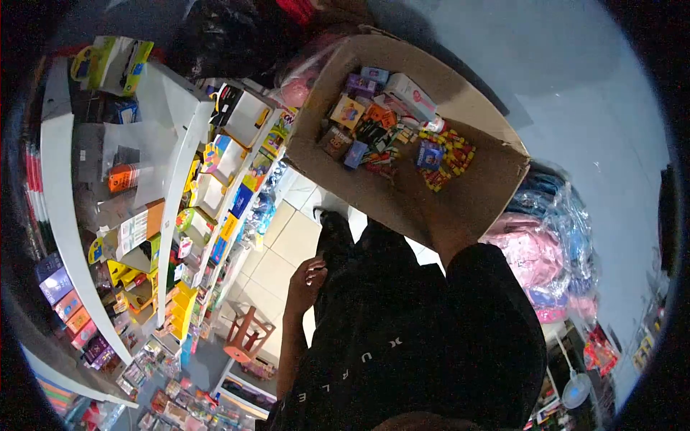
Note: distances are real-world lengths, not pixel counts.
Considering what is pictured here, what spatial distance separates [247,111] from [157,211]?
0.358 m

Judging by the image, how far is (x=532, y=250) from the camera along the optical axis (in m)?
0.494

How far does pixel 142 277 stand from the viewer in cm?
45.5

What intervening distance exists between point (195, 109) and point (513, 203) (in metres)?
0.846

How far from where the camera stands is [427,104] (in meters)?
0.530

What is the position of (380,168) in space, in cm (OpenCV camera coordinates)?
(13.8, -16.5, 70.1)

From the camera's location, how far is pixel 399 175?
707 mm

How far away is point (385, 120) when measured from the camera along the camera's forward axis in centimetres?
61.7

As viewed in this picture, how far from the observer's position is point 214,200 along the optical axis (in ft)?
2.185

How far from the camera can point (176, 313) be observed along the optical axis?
99.9 centimetres

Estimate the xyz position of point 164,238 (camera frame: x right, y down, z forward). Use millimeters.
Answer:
(-397, 45, 390)

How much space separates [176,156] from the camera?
293 mm

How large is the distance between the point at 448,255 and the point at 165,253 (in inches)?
25.99

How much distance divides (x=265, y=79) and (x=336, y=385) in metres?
1.051

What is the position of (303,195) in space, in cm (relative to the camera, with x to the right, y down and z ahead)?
(-21.4, -14.6, 137.2)

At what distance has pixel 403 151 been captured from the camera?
2.257ft

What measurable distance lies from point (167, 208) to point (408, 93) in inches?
24.93

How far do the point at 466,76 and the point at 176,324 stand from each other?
72.47 inches
